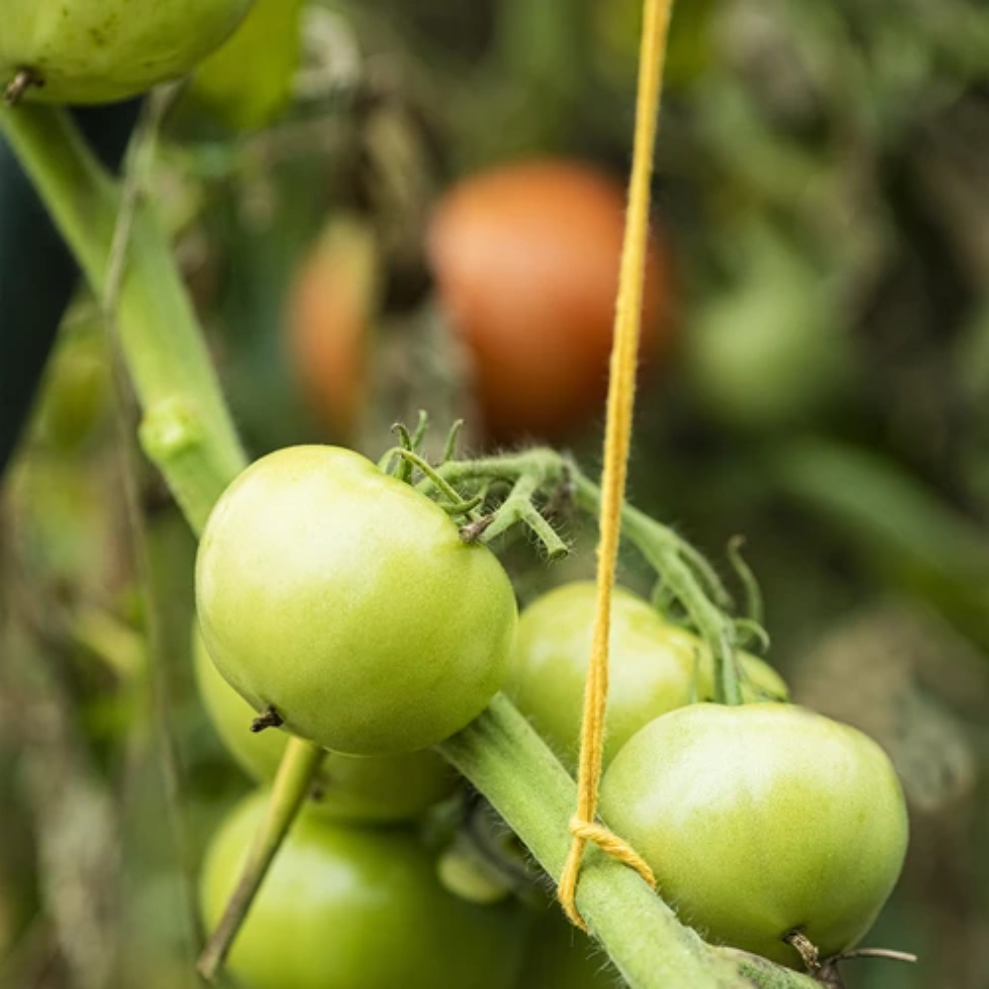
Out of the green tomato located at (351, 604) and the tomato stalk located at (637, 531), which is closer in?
That would be the green tomato.
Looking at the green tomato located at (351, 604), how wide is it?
It's about 52 millimetres across.
